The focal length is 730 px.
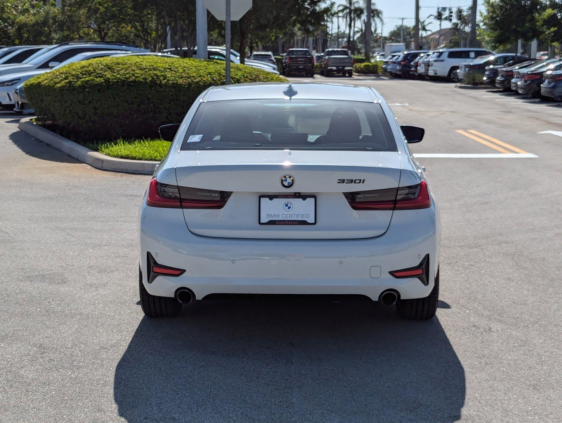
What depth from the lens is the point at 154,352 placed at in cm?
436

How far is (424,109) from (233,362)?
62.9 feet

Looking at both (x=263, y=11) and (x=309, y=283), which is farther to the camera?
(x=263, y=11)

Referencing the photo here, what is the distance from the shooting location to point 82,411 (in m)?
3.61

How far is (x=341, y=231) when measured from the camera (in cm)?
415

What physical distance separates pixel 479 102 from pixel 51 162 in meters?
17.9

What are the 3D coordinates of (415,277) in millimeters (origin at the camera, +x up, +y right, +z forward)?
(-385, 790, 4273)

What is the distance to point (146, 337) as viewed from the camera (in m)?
4.61

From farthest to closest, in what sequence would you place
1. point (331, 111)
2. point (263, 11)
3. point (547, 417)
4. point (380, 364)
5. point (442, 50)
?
point (442, 50) → point (263, 11) → point (331, 111) → point (380, 364) → point (547, 417)

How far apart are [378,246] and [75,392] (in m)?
1.82

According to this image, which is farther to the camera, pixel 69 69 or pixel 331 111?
pixel 69 69

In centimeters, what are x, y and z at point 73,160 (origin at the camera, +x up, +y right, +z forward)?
(81, -333, 1168)

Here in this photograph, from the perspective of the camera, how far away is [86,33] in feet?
133

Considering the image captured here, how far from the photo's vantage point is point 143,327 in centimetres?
479

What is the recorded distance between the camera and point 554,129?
55.6ft

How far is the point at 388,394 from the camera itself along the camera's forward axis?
381 centimetres

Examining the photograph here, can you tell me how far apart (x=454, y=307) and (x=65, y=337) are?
2.65m

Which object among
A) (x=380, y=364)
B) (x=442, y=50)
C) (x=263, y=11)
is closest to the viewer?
(x=380, y=364)

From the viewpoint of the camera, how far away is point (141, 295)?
4738 mm

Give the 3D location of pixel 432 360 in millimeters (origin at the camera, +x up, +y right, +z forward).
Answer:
(-872, 886, 4258)

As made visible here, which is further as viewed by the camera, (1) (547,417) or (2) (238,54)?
(2) (238,54)

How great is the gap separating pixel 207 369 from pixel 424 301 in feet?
4.95

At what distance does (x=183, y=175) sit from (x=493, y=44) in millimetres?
44040
